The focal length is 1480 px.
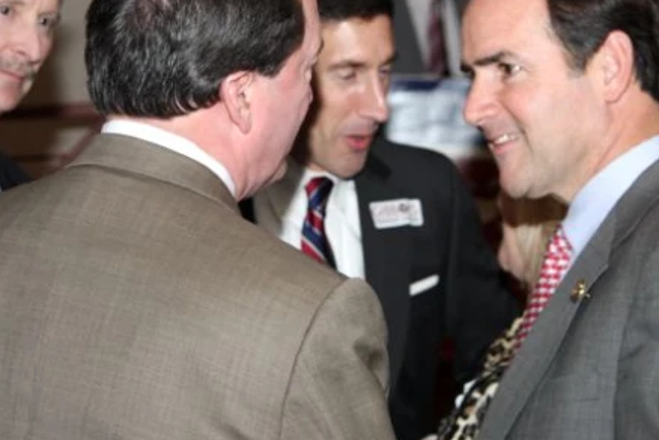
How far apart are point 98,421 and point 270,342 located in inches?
7.4

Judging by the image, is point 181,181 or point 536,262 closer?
point 181,181

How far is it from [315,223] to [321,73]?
0.30m

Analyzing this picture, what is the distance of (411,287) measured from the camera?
295 cm

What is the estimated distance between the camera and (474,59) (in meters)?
2.10

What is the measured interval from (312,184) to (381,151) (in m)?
0.24

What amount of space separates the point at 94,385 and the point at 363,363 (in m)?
0.27

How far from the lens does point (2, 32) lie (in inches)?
104

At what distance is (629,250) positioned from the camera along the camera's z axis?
182cm

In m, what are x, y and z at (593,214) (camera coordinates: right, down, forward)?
(0.36, -0.01, 2.01)

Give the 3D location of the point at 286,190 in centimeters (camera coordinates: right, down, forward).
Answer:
(-8, -6, 296)

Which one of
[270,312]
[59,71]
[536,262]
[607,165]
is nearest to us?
[270,312]

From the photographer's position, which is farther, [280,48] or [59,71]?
[59,71]

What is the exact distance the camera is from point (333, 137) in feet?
9.36

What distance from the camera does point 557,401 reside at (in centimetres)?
182

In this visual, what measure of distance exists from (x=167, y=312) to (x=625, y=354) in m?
0.59

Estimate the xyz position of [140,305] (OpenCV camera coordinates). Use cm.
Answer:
(-19, 8, 149)

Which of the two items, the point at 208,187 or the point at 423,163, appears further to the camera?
the point at 423,163

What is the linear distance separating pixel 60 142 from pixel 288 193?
3.05 m

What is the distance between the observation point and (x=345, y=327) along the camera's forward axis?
148cm

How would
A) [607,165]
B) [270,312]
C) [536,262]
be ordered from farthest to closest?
[536,262] > [607,165] > [270,312]

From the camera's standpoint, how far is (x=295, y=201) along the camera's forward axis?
294cm

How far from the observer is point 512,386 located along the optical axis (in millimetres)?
1908
